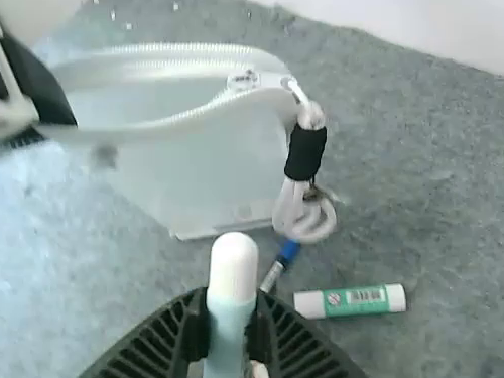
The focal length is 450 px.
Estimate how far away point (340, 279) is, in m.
0.368
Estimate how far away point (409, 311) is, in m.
0.343
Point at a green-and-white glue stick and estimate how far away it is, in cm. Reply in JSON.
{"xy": [383, 298], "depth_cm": 32.7}
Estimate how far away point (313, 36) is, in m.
0.526
